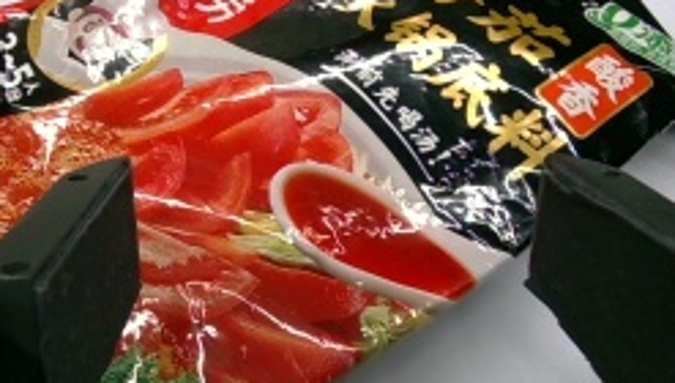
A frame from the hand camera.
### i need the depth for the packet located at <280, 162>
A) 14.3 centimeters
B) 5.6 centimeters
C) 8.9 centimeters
A

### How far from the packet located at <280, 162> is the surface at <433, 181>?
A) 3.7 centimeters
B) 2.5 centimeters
A

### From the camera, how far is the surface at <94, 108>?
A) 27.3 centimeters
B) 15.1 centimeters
B

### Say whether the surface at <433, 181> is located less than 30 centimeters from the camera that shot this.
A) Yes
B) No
A

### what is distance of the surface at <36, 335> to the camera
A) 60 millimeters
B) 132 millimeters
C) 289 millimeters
A

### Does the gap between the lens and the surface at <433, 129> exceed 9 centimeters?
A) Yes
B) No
A

